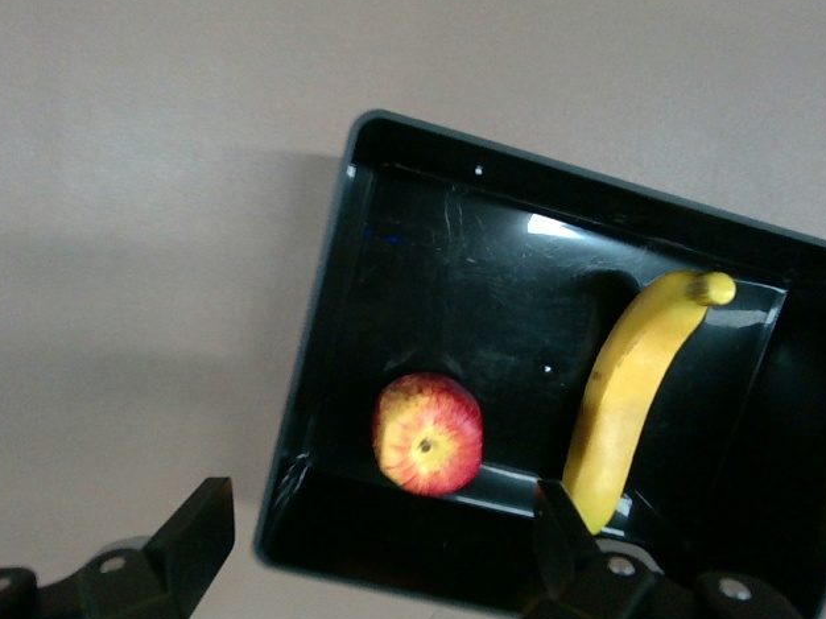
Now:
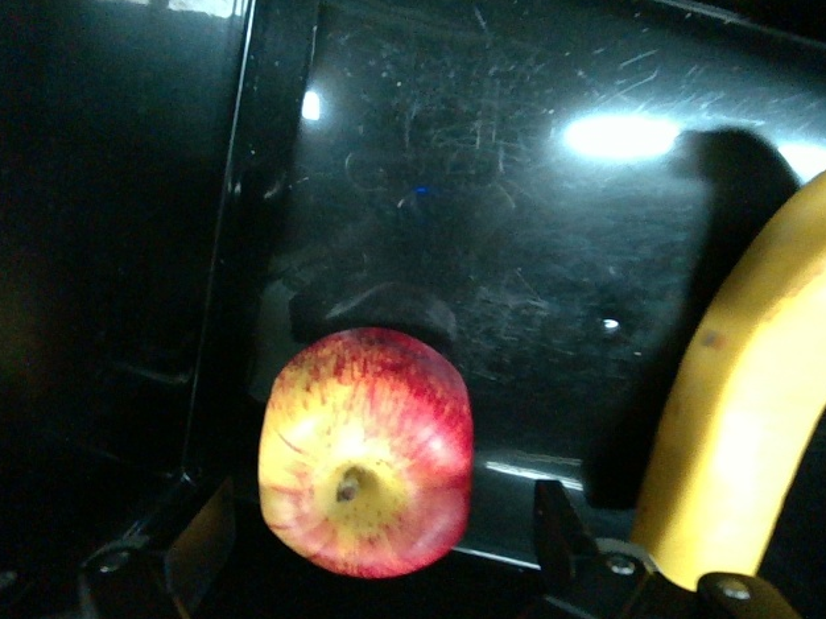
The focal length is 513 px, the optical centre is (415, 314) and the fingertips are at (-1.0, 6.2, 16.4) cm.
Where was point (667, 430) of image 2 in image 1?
[578, 423]
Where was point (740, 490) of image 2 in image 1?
[611, 450]
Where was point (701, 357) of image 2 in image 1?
[592, 385]
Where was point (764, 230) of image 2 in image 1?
[619, 320]
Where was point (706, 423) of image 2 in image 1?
[594, 417]
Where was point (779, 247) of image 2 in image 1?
[623, 329]
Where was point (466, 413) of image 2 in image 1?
[479, 412]
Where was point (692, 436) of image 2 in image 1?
[588, 424]
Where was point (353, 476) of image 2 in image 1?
[428, 441]
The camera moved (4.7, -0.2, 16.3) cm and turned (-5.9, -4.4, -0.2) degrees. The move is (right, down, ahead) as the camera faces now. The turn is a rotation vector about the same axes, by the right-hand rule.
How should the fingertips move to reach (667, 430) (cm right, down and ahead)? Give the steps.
Match in image 1: (578, 423)
Lens distortion: small
Corrected for the turn = (578, 423) rotated by (5.9, 4.4, 0.2) degrees = (619, 372)
Disparity in y = 372 - 430 = -58 px
Pixels from centre = 372 - 314 = 58 px
Depth = (focal length * move down - pixels from centre * move ahead) / disparity = (513 * (-0.2) - 58 * 16.3) / (-58) = (-102.6 - 945.4) / (-58) = -1048 / (-58) = 18.1 cm
Right of the camera = (x - centre x) * depth / focal length = (667 - 415) * 18.1 / 513 = 8.9 cm
Down from the camera = (y - centre y) * depth / focal length = (430 - 314) * 18.1 / 513 = 4.1 cm
Offset = (right, down, depth) - fingertips = (8.9, 4.1, 18.1) - (-1.0, 6.2, 16.4) = (9.9, -2.1, 1.7) cm
Between the fingers? no
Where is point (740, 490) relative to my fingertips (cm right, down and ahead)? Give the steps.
Match in image 1: (611, 450)
Lens distortion: small
Corrected for the turn = (611, 450) rotated by (5.9, 4.4, 0.2) degrees = (652, 399)
Disparity in y = 399 - 490 = -91 px
Pixels from centre = 399 - 314 = 85 px
Depth = (focal length * move down - pixels from centre * move ahead) / disparity = (513 * (-0.2) - 85 * 16.3) / (-91) = (-102.6 - 1385.5) / (-91) = -1488.1 / (-91) = 16.4 cm
Right of the camera = (x - centre x) * depth / focal length = (740 - 415) * 16.4 / 513 = 10.4 cm
Down from the camera = (y - centre y) * depth / focal length = (490 - 314) * 16.4 / 513 = 5.6 cm
Offset = (right, down, depth) - fingertips = (10.4, 5.6, 16.4) - (-1.0, 6.2, 16.4) = (11.4, -0.6, 0.0) cm
Between the fingers? no
